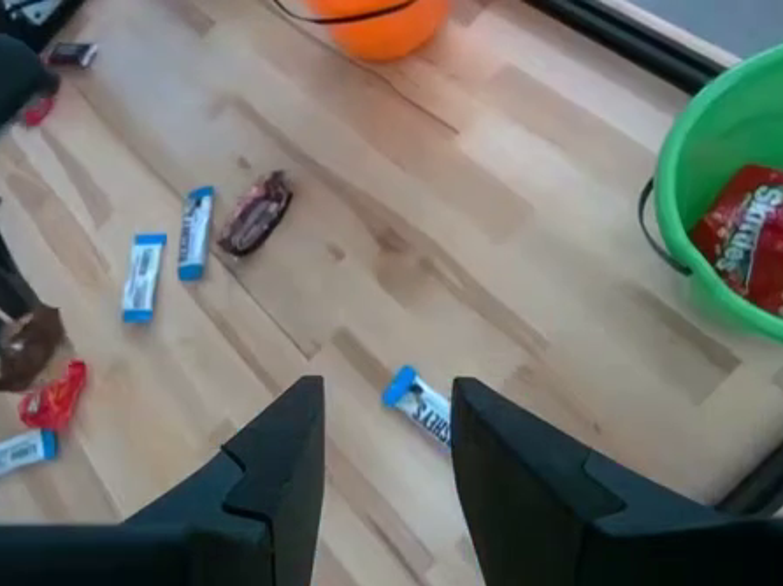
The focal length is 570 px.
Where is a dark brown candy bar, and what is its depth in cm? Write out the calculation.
Position in the image: (262, 209)
Edges: (228, 251), (285, 178)
Apparent span = sqrt((285 - 228)^2 + (251 - 178)^2) = 93 px
Actual span ≈ 8.7 cm
Depth = focal length * actual span / apparent span = 570 * 8.7 / 93 = 53.3 cm
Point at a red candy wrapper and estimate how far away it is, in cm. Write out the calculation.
Position in the image: (46, 406)
Edges: (27, 424), (85, 381)
Apparent span = sqrt((85 - 27)^2 + (424 - 381)^2) = 72 px
Actual span ≈ 6.7 cm
Depth = focal length * actual span / apparent span = 570 * 6.7 / 72 = 53.0 cm
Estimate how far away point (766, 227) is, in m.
0.36
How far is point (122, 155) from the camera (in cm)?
64.6
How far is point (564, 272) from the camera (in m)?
0.44
